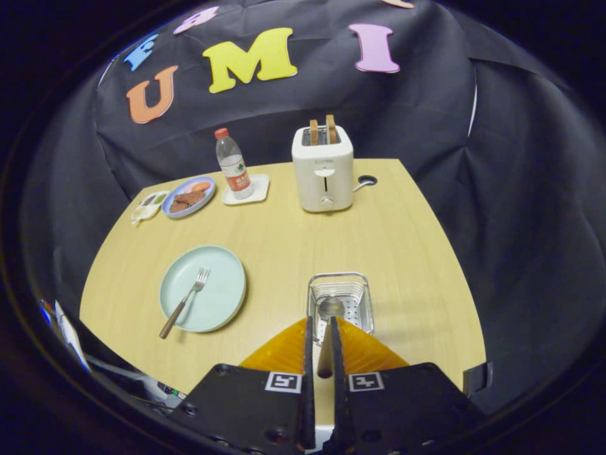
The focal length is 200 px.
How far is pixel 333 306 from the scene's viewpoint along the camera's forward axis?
276 millimetres

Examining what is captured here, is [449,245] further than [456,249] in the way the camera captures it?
No

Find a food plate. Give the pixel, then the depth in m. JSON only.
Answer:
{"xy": [189, 196], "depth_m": 0.576}

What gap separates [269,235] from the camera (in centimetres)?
44.8

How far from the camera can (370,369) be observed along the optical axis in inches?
2.72

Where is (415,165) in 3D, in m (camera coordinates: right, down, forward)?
(0.471, -0.307, 0.732)

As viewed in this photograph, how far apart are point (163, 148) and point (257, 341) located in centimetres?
96.5

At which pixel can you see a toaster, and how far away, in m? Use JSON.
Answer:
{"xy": [323, 171], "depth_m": 0.372}

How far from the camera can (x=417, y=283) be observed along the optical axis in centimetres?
30.6

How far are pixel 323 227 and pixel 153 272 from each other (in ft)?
1.489

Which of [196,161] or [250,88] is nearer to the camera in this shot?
[250,88]

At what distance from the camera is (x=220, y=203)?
0.572m

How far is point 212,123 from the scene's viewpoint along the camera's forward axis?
2.143ft

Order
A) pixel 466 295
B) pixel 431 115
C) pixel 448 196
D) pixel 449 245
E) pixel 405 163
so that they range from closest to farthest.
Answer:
pixel 466 295
pixel 449 245
pixel 431 115
pixel 405 163
pixel 448 196

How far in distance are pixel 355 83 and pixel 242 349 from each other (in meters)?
0.891

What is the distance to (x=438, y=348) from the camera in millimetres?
205

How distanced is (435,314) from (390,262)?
0.142 meters

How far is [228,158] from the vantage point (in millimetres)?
455

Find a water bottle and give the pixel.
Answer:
(231, 165)

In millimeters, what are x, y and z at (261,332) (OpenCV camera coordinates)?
(-73, 194, 284)
